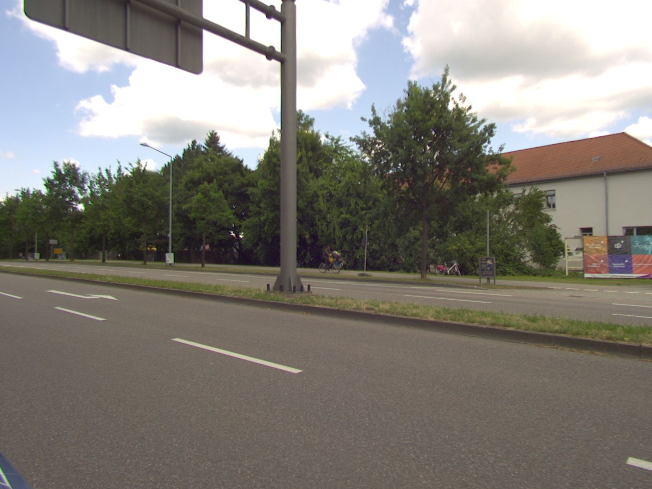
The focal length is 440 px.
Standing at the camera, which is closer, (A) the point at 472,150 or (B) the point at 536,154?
(A) the point at 472,150

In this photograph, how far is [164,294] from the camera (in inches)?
523

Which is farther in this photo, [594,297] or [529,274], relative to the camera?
[529,274]

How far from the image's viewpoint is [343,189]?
111 ft

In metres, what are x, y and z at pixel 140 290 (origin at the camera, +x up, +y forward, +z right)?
(-1.46, 14.43, -6.02)

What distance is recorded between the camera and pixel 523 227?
3440 centimetres

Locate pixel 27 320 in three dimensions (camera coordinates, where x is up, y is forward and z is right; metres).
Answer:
(-1.50, 9.14, -6.10)

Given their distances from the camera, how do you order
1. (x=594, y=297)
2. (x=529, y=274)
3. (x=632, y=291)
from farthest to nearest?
(x=529, y=274) > (x=632, y=291) > (x=594, y=297)

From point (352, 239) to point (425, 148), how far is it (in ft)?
49.1

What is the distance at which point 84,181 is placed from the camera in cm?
5692

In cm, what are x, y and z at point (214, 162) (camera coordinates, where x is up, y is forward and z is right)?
(901, 4966, -1256)

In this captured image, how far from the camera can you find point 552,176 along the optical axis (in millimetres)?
38721

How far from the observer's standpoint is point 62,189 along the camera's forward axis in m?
56.2

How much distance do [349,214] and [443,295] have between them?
20.6 m

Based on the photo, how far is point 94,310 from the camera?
403 inches

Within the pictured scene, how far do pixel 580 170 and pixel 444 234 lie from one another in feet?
49.3

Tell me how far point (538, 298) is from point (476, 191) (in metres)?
7.64

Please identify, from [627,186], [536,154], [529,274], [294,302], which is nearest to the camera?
[294,302]

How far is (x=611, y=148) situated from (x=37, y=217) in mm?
62217

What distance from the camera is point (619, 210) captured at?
35.0 metres

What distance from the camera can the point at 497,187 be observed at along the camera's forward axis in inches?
811

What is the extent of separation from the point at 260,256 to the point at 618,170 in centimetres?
3230

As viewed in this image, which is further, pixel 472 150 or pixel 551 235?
pixel 551 235
